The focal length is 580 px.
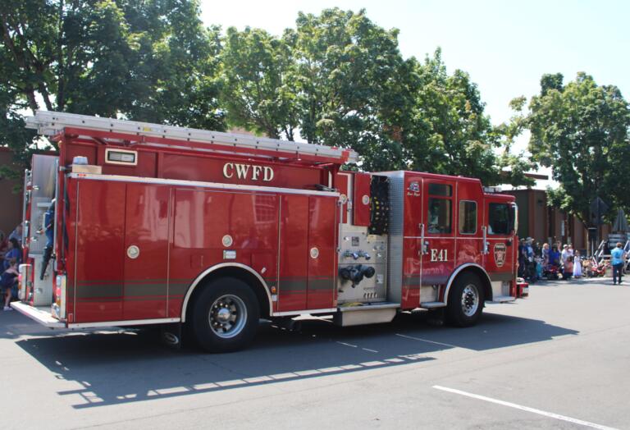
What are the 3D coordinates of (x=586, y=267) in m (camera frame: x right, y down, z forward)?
(13.19, 2.57, 28.23)

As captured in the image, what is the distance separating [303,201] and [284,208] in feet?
1.27

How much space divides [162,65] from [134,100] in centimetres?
125

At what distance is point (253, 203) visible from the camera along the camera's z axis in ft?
29.1

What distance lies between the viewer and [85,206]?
24.5 feet

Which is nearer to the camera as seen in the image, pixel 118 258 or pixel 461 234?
pixel 118 258

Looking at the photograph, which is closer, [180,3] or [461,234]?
[461,234]

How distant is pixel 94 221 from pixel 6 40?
9722 millimetres

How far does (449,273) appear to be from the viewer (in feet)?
37.3

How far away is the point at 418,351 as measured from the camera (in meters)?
9.31

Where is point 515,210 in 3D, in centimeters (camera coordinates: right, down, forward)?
(444, -10, 1284)

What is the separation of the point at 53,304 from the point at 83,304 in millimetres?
599

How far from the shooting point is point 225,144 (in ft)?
28.5

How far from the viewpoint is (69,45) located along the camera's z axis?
48.7 feet

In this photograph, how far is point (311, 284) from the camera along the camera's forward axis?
944cm

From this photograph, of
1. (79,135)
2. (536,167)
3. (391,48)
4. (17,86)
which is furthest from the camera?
(536,167)

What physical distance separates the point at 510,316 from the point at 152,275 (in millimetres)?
9035

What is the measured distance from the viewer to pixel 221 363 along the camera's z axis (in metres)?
8.00

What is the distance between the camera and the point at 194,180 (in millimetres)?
8570

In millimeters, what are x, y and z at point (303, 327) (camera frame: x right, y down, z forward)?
(-215, 2186, 11250)

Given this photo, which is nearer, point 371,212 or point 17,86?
point 371,212

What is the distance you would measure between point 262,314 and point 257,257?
0.99 metres

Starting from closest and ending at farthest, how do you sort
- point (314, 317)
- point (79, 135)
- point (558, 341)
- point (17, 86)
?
point (79, 135)
point (558, 341)
point (314, 317)
point (17, 86)
